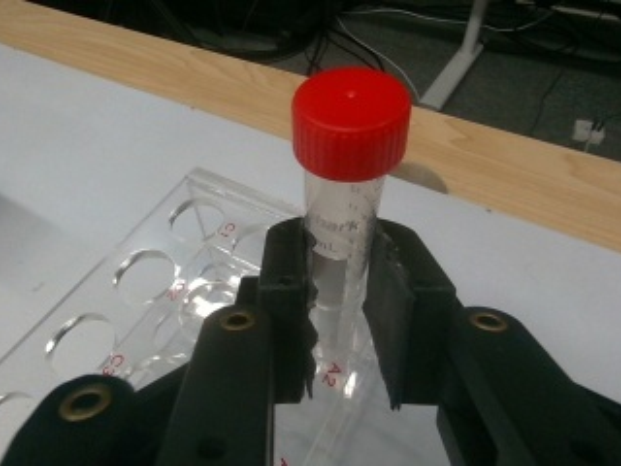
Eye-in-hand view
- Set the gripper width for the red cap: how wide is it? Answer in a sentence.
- The red cap is roughly 0.6 in across.
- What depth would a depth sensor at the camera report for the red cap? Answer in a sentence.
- The red cap appears at a camera distance of 2.3 in.
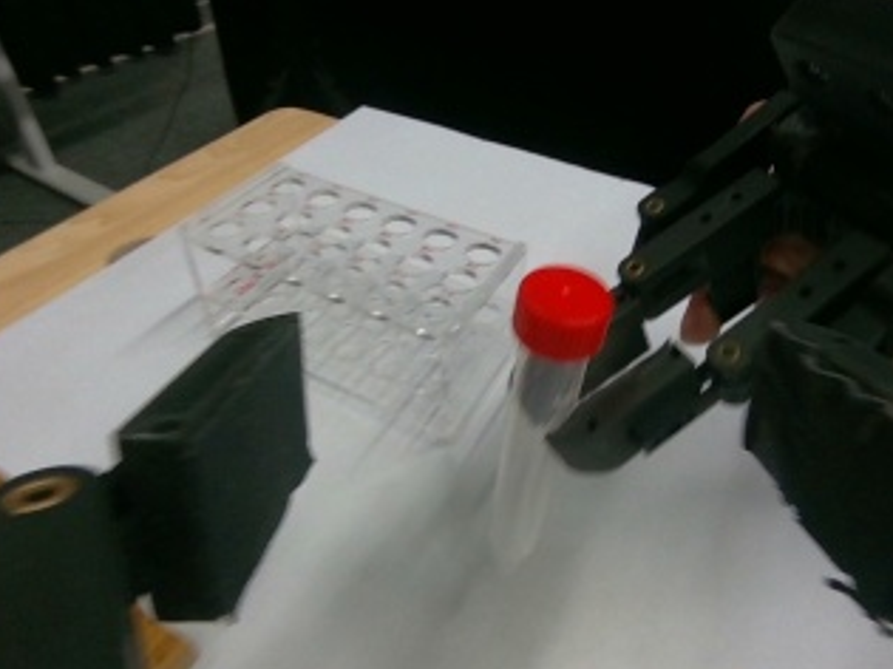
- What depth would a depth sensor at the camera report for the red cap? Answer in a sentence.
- The red cap appears at a camera distance of 5.2 in.
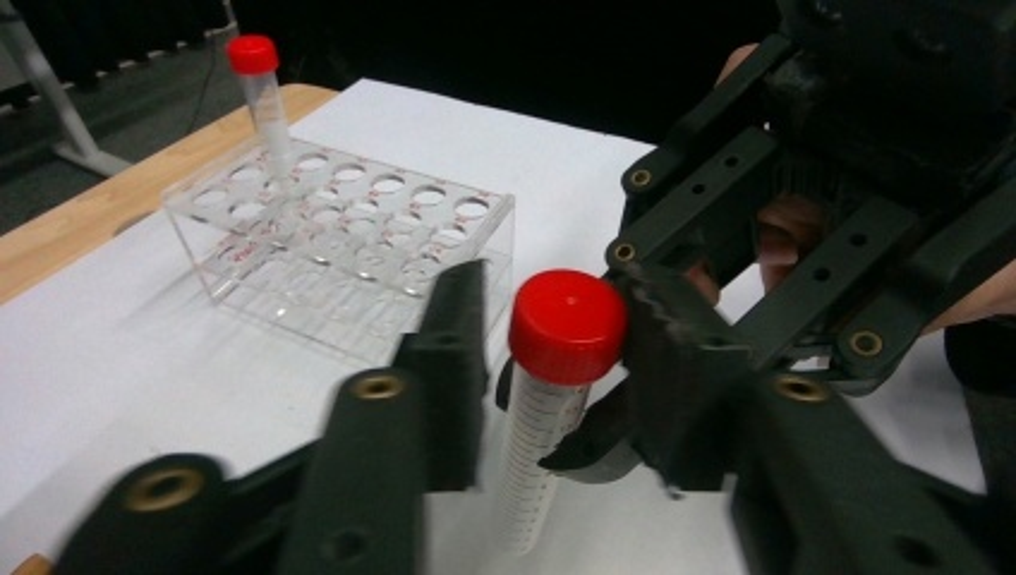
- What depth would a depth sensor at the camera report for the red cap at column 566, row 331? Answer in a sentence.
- The red cap at column 566, row 331 appears at a camera distance of 3.7 in.
